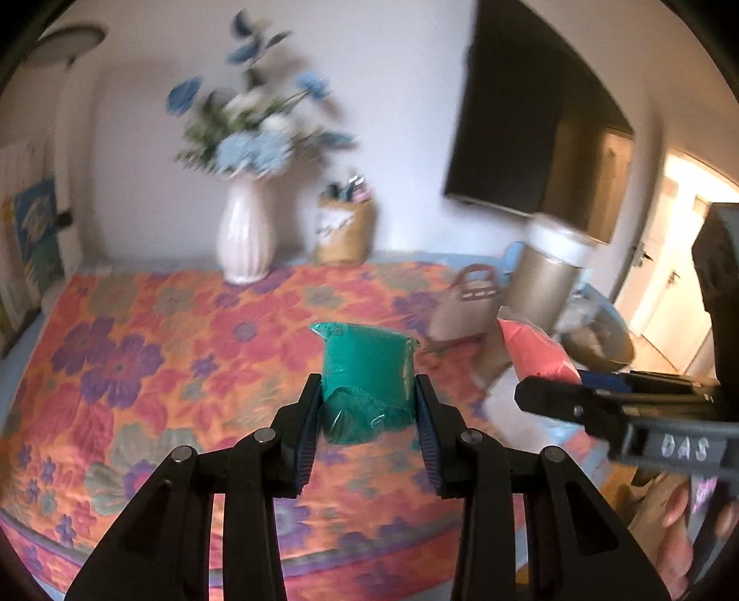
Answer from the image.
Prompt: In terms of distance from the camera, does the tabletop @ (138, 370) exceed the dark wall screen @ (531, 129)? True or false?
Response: False

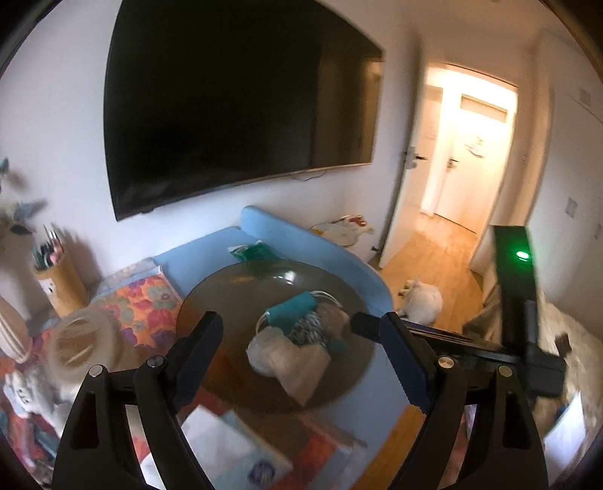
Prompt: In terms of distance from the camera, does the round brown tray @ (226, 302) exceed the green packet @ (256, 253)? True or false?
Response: False

